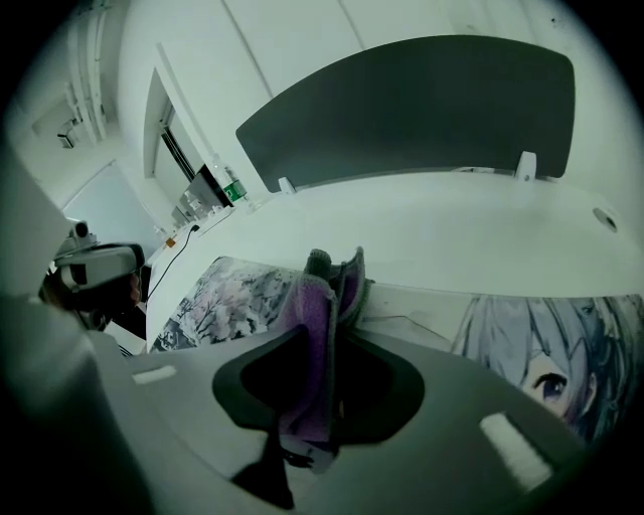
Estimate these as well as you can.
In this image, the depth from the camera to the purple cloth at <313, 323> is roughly 9.8 centimeters.
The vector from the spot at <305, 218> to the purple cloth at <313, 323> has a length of 23.3 centimeters.
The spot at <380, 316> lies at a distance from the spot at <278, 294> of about 12.1 centimeters.
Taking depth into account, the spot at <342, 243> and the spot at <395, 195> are 13.9 centimeters apart.
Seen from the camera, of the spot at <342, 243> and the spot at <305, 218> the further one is the spot at <305, 218>.
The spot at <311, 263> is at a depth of 11.7 centimeters.
